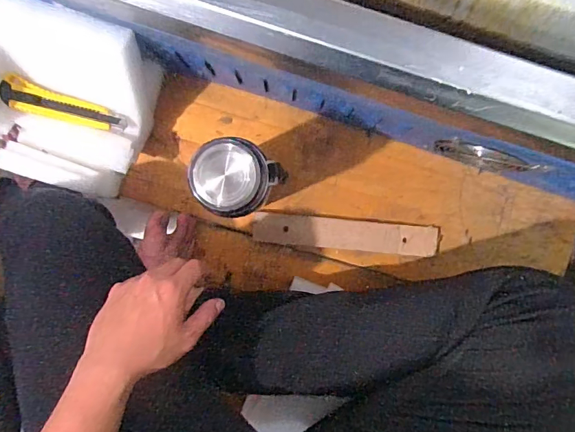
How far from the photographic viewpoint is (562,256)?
637 mm

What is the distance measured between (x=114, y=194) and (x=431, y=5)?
46.3cm

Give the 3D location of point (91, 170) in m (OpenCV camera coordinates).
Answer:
(-0.271, -0.063, 0.606)

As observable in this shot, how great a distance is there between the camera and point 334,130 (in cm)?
62.8

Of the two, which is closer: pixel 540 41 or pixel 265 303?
pixel 540 41

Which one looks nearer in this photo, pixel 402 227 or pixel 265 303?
pixel 265 303

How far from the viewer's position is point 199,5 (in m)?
0.373

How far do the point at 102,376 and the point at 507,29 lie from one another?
0.449 metres

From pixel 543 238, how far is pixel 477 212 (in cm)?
10.4

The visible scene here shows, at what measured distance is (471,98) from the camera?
377mm

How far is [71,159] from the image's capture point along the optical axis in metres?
0.594

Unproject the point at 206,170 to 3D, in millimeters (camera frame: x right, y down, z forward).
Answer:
(-72, -40, 392)

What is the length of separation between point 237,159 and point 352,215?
269 mm

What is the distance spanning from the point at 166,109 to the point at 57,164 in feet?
0.542

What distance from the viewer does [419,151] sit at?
2.079ft

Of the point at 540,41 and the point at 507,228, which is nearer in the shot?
the point at 540,41

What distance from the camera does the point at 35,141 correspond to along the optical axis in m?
0.587

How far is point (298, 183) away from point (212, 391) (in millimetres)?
298

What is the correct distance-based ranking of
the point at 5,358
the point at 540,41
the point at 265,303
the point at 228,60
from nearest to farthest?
the point at 540,41, the point at 228,60, the point at 265,303, the point at 5,358

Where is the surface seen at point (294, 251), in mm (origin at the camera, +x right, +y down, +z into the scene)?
(9, 51, 638)

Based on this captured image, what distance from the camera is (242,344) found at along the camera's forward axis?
1.717 feet

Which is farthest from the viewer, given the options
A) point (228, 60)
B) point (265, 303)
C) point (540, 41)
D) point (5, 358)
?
point (5, 358)

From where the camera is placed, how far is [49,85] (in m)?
0.545
